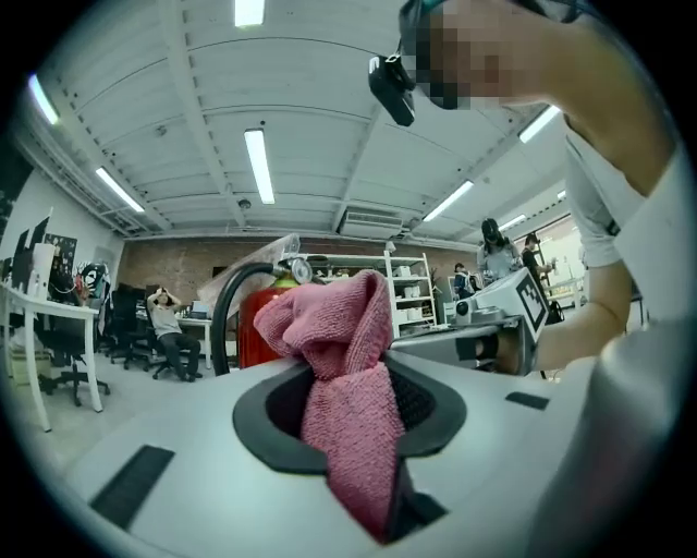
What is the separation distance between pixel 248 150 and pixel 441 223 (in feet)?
14.201

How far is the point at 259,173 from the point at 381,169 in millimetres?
1818

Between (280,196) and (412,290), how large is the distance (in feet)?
10.654

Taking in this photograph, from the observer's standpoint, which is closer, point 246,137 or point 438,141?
point 246,137

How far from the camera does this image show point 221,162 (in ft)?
6.015

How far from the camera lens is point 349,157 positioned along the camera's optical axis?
212.5 cm

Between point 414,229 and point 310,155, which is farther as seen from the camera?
point 414,229

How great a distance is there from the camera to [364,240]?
157.35 inches

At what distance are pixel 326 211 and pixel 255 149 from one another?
6.772 feet

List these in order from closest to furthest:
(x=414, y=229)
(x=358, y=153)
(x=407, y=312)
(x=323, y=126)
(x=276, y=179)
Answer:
(x=323, y=126), (x=358, y=153), (x=276, y=179), (x=407, y=312), (x=414, y=229)

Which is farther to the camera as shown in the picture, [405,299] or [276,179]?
[405,299]

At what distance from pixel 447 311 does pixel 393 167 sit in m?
2.933

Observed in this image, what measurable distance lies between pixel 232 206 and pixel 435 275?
496.5 centimetres

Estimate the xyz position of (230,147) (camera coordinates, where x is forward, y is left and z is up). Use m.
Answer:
(1.631, 1.616, 1.764)

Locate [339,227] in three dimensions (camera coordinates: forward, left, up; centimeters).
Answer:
(372.3, 19.2, 111.8)

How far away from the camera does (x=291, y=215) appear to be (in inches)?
133.89

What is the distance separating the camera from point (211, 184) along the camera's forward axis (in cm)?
218.6

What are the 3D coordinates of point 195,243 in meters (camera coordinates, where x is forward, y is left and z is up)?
(3.054, 3.626, 0.756)

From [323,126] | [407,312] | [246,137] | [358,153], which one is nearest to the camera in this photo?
[246,137]

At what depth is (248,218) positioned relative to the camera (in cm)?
331.0

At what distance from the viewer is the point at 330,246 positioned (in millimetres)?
3828

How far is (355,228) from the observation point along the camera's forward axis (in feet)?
11.685

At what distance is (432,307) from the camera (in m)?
3.304
